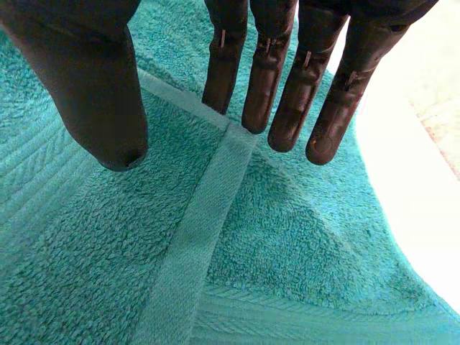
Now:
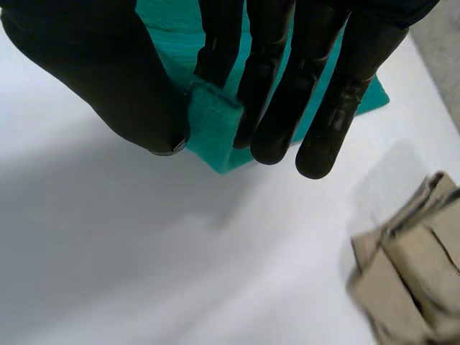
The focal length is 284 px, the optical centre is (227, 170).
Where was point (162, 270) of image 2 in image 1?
out of view
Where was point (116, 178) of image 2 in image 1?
out of view
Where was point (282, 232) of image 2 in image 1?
out of view
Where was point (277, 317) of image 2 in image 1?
out of view
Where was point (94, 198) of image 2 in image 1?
out of view
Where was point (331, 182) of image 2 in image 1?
out of view
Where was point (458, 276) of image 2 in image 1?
out of view
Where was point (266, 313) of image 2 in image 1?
out of view
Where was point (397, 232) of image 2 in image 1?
out of view
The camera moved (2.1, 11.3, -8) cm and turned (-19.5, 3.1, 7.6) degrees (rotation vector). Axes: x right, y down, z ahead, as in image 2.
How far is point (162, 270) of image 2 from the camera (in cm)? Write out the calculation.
Match in image 1: out of view, so can't triangulate
Depth ~ 16.9 cm
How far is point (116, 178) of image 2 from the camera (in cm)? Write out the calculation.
Match in image 1: out of view, so can't triangulate
Depth ~ 17.0 cm
